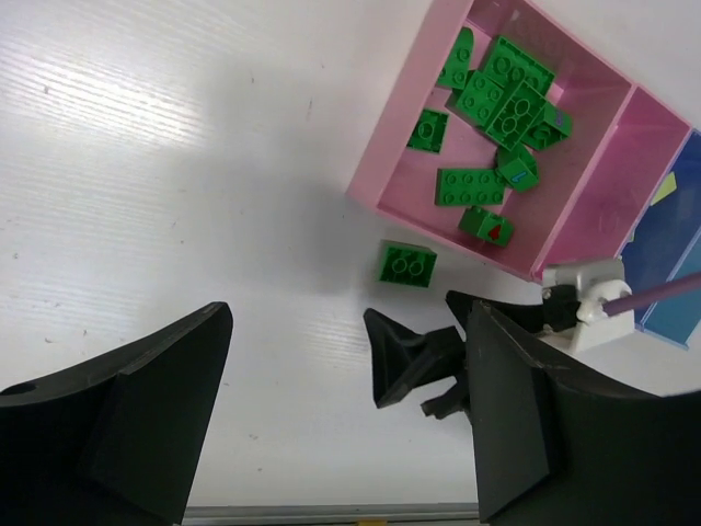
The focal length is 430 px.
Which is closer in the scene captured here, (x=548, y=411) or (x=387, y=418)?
(x=548, y=411)

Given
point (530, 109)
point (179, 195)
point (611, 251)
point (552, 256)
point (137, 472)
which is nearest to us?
point (137, 472)

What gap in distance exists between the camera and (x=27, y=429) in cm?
6.5

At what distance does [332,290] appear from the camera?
378mm

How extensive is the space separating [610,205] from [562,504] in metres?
0.38

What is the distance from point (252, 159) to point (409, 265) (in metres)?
0.15

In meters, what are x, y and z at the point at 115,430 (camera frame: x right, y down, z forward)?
(-0.048, 0.033, 0.087)

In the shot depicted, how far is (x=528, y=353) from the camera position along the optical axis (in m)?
0.09

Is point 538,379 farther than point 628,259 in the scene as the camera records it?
No

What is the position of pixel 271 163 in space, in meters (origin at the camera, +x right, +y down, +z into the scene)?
(-0.061, -0.079, 0.330)

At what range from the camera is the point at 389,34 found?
1.060ft

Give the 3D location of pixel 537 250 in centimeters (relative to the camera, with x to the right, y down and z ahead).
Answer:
(15.0, -1.3, 34.5)

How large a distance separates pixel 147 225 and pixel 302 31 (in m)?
0.18

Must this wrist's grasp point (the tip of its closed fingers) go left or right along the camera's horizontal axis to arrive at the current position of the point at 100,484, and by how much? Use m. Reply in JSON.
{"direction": "left", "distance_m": 0.042}

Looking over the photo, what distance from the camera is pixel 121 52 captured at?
0.920 feet

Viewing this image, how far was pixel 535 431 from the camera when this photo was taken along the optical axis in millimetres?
77

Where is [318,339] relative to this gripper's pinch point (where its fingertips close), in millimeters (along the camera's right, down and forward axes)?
(-23, 48, 240)

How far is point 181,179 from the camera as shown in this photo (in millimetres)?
315

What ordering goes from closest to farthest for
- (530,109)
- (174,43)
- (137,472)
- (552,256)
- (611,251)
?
(137,472), (174,43), (530,109), (611,251), (552,256)

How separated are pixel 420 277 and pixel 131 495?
1.010 feet

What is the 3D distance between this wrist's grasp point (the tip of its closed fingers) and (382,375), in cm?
18.8

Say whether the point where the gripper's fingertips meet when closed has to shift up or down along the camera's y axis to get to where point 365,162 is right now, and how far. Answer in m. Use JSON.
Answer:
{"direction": "up", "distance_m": 0.098}

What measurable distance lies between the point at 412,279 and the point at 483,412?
0.26m

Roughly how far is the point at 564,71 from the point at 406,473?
421 millimetres

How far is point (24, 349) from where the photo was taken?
32.1 cm

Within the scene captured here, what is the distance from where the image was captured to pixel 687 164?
403 mm

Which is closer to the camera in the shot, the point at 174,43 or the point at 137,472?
the point at 137,472
